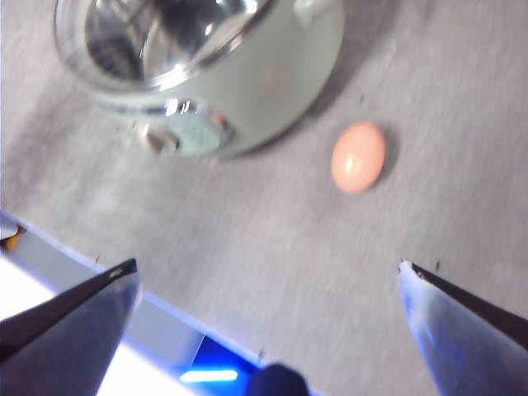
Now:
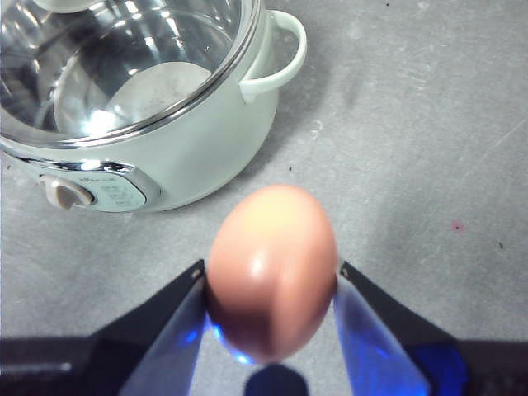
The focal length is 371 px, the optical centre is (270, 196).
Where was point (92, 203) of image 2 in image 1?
[178, 147]
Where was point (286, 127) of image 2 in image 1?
[357, 56]
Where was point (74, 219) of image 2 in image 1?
[170, 169]
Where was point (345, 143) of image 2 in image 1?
[422, 63]
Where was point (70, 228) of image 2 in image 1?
[168, 177]
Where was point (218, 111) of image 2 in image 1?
[276, 39]
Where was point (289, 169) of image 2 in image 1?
[361, 99]
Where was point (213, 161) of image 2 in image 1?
[279, 94]
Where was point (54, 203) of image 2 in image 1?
[147, 148]
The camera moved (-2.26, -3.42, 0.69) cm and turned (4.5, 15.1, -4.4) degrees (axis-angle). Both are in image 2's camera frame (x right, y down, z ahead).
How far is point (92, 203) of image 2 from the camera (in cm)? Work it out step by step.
Same point in image 1: (178, 147)
Lens distortion: small
Corrected for the turn = (178, 147) rotated by (-4.5, -15.1, 4.4) degrees = (69, 161)
Disparity in y = 161 - 203 = -42 px
Pixels from centre = 161 - 196 = -35 px
Depth = (focal length · move down - pixels from centre · move ahead) / disparity = (371 · (-3.42) - (-35) · 0.69) / (-42) = (-1268.82 - (-24.15)) / (-42) = -1244.67 / (-42) = 29.6 cm
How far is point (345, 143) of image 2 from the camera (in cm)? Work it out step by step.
Same point in image 1: (422, 63)
Lens distortion: small
Corrected for the turn = (422, 63) rotated by (-4.5, -15.1, 4.4) degrees = (322, 110)
Disparity in y = 110 - 143 = -33 px
Pixels from centre = 110 - 196 = -86 px
Depth = (focal length · move down - pixels from centre · move ahead) / disparity = (371 · (-3.42) - (-86) · 0.69) / (-33) = (-1268.82 - (-59.34)) / (-33) = -1209.48 / (-33) = 36.7 cm
